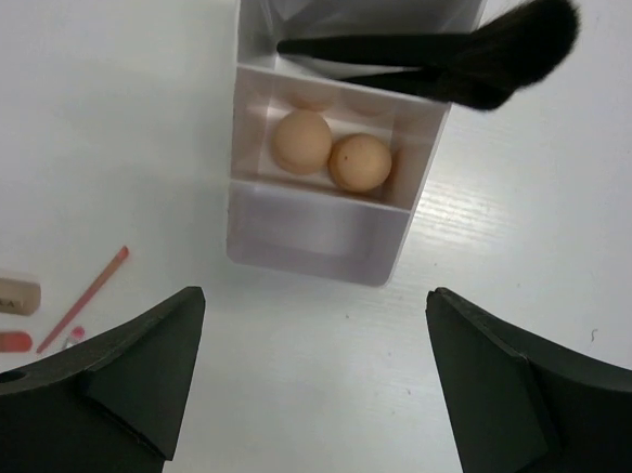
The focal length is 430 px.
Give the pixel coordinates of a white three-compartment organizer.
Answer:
(314,233)

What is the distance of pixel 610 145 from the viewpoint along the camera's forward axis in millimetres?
298

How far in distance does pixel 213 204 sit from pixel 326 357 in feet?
0.460

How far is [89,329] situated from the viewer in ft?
1.029

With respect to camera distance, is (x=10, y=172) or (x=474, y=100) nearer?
(x=474, y=100)

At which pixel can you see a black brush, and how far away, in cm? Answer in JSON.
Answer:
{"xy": [434, 58], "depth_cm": 17.0}

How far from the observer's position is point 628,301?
0.316 m

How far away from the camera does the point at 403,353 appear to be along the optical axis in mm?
319

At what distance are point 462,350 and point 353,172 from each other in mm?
152

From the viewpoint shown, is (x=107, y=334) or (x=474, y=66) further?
(x=474, y=66)

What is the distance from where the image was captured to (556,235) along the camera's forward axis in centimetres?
30.7

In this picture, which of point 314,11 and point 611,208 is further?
point 611,208

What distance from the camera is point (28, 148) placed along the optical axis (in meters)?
0.293

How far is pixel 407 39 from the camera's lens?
183mm

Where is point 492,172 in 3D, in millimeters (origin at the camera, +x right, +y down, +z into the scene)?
(126, -45, 300)

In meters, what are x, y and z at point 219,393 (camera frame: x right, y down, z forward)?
(-0.073, 0.118, 0.322)

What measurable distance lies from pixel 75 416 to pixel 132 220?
25.1cm

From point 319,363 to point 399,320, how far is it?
0.068 m

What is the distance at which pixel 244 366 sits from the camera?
319 mm
